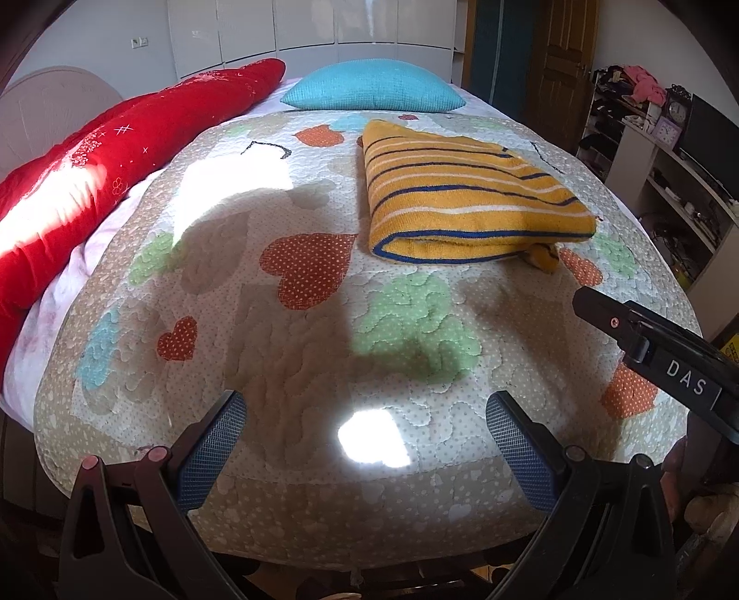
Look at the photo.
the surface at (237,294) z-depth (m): 0.225
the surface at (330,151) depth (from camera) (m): 0.414
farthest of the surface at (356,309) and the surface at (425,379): surface at (356,309)
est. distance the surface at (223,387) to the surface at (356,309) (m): 0.112
